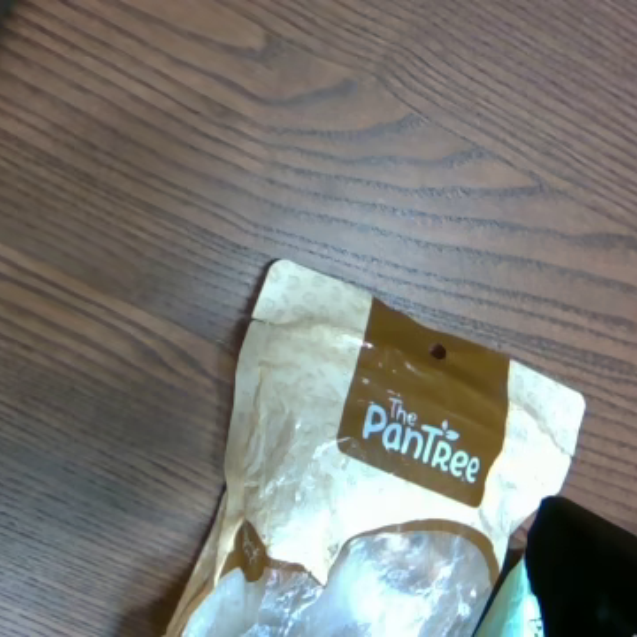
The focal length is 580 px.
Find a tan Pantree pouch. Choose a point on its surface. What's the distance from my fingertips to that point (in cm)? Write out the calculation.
Where the fingertips would meet: pixel (239, 523), depth ≈ 9.5 cm
Tan Pantree pouch: pixel (404, 434), depth ≈ 21.4 cm
Forward = object depth − fingertip depth = 21.4 − 9.5 = 11.9 cm
Right of the fingertips ≈ 6.0 cm
Down from the fingertips ≈ 0.9 cm
Total distance = √(forward² + right² + down²) = √(11.9² + 6.0² + 0.9²) = 13.4 cm
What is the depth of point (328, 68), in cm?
23.1
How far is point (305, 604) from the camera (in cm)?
21.6
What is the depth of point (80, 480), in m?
0.236
